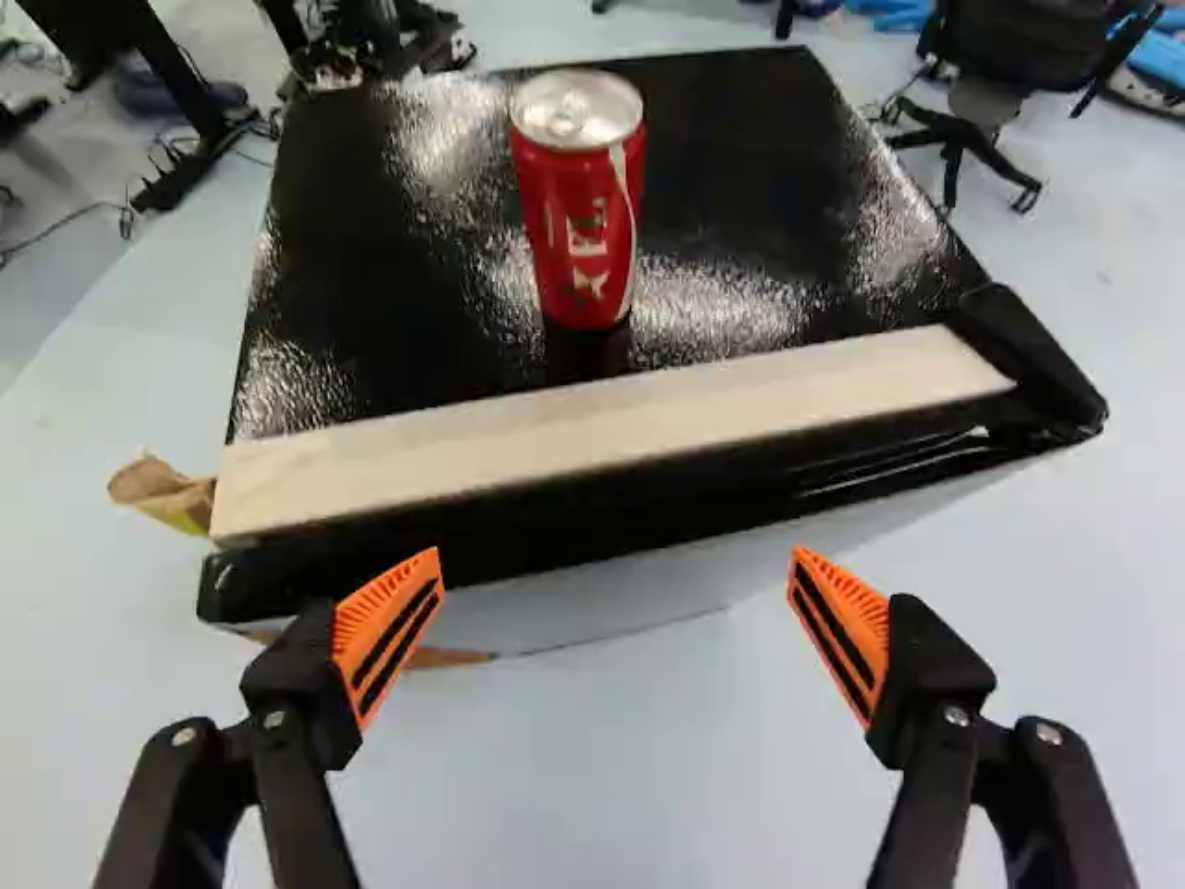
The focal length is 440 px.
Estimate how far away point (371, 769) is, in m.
0.83
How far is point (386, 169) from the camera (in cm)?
31.8
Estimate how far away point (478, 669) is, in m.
0.91
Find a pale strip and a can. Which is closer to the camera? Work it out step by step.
Pale strip: at (610, 428), depth ≈ 23.4 cm
Can: at (578, 223), depth ≈ 20.3 cm
Depths: 20.3 < 23.4
Closer: can
